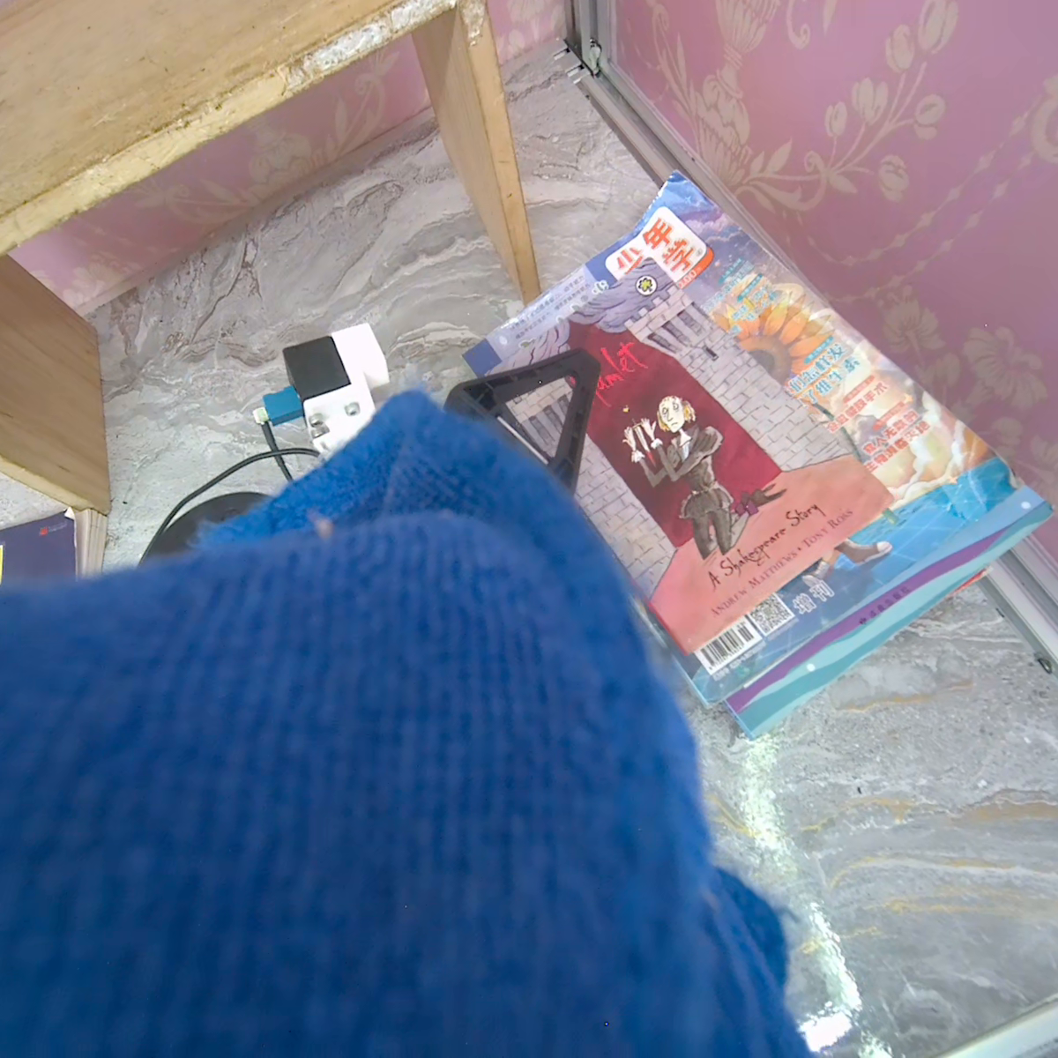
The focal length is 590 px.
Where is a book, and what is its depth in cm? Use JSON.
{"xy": [687, 292], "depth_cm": 38.2}
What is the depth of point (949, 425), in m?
0.315
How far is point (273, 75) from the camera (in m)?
0.282
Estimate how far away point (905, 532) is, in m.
0.303
